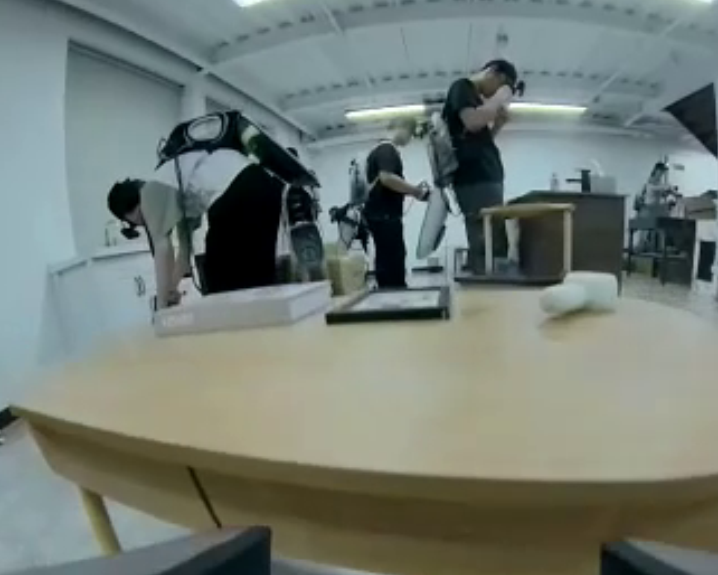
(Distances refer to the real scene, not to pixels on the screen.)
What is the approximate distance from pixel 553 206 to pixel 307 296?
1.132 meters

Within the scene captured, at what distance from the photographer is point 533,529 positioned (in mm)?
132

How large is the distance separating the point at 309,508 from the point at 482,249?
1741 millimetres

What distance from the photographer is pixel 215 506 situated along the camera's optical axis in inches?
9.08

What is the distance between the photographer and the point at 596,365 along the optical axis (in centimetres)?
19.7

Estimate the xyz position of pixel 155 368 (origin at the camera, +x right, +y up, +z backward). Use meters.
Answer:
(-0.220, -0.075, -0.344)

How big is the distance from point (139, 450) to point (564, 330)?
0.367 meters

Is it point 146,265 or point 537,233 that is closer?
point 537,233

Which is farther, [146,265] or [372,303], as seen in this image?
[146,265]

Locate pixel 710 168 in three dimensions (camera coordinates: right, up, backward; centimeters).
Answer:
(601.0, 262.6, -410.6)

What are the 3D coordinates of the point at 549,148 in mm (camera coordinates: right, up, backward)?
(2911, 2393, -4903)

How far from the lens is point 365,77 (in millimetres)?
4579

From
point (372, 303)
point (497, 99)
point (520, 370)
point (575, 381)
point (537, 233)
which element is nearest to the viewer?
point (575, 381)

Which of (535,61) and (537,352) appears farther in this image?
(535,61)

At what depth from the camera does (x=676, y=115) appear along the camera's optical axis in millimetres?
3837

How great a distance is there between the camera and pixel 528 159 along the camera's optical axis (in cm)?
499.7

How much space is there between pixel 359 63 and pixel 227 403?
4.984 meters

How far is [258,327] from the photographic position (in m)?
0.470

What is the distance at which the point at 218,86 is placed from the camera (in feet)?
12.980

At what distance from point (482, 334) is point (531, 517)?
0.193 m

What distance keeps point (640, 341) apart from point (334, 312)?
34.4cm

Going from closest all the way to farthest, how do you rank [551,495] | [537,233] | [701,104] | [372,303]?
[551,495] → [372,303] → [537,233] → [701,104]

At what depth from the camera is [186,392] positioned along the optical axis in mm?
255
